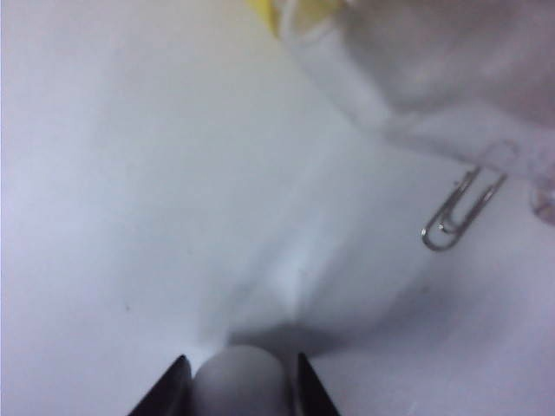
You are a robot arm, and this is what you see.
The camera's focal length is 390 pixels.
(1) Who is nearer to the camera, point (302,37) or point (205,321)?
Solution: Point (302,37).
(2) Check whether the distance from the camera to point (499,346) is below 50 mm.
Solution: No.
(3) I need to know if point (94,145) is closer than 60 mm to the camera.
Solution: No.
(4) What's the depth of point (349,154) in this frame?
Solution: 98 mm.
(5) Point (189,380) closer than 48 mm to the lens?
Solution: No.
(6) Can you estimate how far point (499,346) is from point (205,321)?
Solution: 81 mm.
